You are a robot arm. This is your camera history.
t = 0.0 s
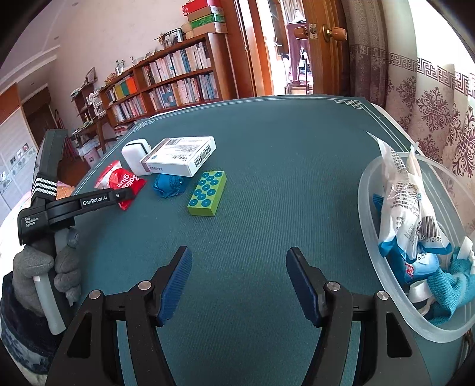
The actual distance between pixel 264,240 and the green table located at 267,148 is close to 159 millimetres.
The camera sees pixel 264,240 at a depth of 165 millimetres.
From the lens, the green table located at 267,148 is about 270 millimetres away.
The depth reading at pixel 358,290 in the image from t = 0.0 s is 111 millimetres.
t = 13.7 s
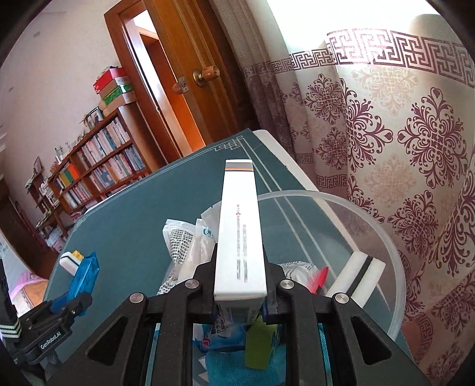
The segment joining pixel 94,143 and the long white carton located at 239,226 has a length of 1680 millimetres.
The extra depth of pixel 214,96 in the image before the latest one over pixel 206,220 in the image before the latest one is 988 millimetres.
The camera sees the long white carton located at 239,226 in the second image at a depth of 92 millimetres.
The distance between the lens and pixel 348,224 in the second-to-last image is 156 millimetres.
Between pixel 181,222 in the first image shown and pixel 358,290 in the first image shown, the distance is 191 millimetres.
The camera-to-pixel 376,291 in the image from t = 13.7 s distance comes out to 113 millimetres.
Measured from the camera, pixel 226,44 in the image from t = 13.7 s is 673 millimetres away.
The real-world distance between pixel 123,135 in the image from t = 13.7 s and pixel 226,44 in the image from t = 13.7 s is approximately 962 millimetres.
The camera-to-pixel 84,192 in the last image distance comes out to 1423 millimetres.
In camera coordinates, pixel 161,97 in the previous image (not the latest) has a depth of 1328 millimetres.
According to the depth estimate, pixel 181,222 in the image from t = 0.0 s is 201 millimetres from the camera.
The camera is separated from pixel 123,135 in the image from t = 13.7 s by 1114 millimetres.
